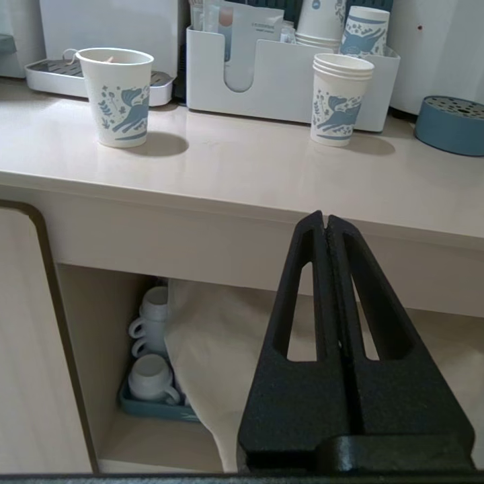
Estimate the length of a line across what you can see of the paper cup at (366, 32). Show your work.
True size ≈ 5.6 cm
Endpoints: (344, 29), (386, 35)
Apparent size = √((386 - 344)² + (35 - 29)²) = 42 px
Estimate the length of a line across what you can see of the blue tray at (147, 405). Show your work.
True size ≈ 11.9 cm
Endpoints: (119, 393), (183, 421)
Apparent size = √((183 - 119)² + (421 - 393)²) = 70 px
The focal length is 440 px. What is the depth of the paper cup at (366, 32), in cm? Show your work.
Depth = focal length × true size / apparent size = 440 × 5.6 / 42 = 58.7 cm
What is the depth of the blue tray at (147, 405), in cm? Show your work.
Depth = focal length × true size / apparent size = 440 × 11.9 / 70 = 74.8 cm
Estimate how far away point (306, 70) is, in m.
0.577
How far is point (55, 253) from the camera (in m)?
0.462
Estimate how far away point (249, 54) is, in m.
0.569
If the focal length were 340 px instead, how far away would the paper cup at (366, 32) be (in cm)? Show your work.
Depth = focal length × true size / apparent size = 340 × 5.6 / 42 = 45.3 cm
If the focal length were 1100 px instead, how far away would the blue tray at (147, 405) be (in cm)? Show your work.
Depth = focal length × true size / apparent size = 1100 × 11.9 / 70 = 187.0 cm
